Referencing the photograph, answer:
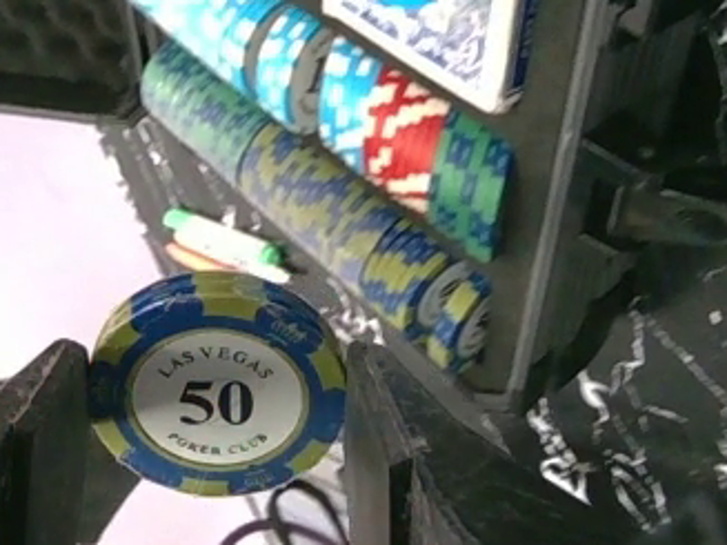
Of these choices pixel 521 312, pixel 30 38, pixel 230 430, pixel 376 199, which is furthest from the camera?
pixel 30 38

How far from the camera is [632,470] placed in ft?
1.20

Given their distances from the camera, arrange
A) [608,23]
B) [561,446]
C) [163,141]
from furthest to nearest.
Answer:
[163,141]
[561,446]
[608,23]

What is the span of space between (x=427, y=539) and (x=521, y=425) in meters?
0.33

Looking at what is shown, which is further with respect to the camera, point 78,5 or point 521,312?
point 78,5

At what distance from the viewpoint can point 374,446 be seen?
0.12 meters

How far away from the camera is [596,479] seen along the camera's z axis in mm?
388

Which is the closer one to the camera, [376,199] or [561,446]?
[376,199]

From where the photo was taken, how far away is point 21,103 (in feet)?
1.41

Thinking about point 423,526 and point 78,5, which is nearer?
point 423,526

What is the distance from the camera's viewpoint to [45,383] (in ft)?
0.39

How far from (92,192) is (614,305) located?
0.49 metres

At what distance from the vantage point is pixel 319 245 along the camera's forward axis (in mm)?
324

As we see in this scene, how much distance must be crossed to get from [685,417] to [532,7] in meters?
0.17

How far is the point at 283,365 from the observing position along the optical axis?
0.473ft

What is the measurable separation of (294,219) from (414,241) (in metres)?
0.05

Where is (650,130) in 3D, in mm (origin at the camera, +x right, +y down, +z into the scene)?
(73, -37, 255)

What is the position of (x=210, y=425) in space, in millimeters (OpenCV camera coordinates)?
(-24, 24, 149)

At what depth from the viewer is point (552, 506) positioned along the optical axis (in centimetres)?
8.5

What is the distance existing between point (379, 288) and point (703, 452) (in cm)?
12.2

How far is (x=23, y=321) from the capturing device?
68.4cm

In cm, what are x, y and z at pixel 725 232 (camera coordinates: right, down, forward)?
(8.5, -1.0, 23.7)

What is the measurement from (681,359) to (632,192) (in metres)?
0.10
